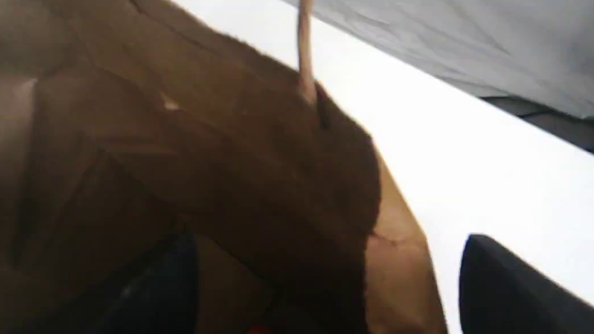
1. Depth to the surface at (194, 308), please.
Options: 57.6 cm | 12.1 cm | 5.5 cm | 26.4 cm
12.1 cm
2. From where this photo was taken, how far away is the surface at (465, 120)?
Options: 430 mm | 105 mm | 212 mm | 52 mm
430 mm
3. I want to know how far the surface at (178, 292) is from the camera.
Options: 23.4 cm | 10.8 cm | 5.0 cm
10.8 cm
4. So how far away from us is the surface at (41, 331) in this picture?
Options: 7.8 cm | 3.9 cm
7.8 cm
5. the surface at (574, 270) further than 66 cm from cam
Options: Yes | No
No
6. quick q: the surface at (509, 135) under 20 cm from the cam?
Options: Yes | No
No
